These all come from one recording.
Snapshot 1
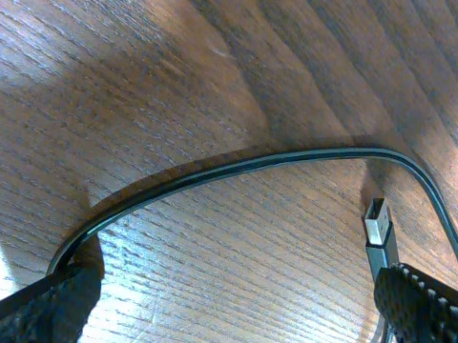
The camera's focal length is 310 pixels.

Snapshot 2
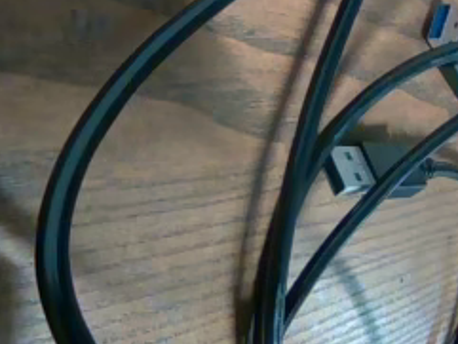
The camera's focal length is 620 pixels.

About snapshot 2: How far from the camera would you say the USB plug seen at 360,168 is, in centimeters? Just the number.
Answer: 16.0
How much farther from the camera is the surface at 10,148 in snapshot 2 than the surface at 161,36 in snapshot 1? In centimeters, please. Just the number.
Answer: 2.3
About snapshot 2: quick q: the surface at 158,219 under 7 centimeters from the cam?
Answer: no
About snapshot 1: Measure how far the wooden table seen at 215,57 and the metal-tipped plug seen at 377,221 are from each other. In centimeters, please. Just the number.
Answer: 7.7
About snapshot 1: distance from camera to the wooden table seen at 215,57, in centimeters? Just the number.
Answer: 8.0
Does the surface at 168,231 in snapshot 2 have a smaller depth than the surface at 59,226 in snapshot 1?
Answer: no
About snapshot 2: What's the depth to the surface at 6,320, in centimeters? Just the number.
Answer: 10.3
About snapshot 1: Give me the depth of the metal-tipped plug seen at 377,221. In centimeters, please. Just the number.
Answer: 10.6
